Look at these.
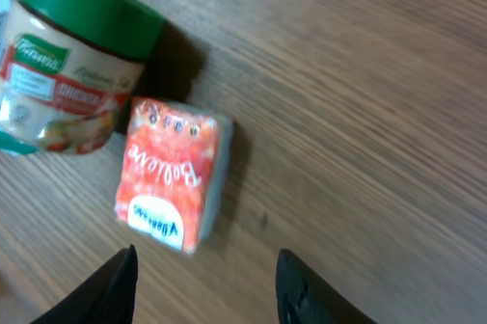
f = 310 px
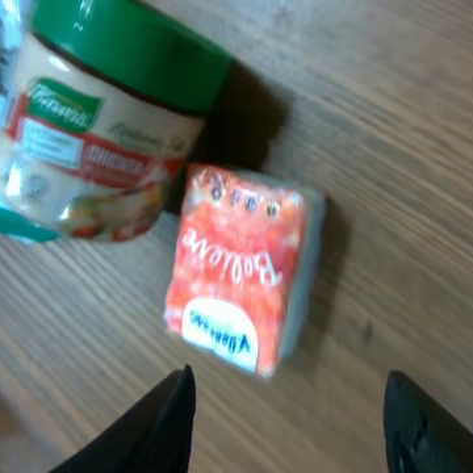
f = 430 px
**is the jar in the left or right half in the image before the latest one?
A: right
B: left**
B: left

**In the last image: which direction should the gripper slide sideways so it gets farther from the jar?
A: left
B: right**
B: right

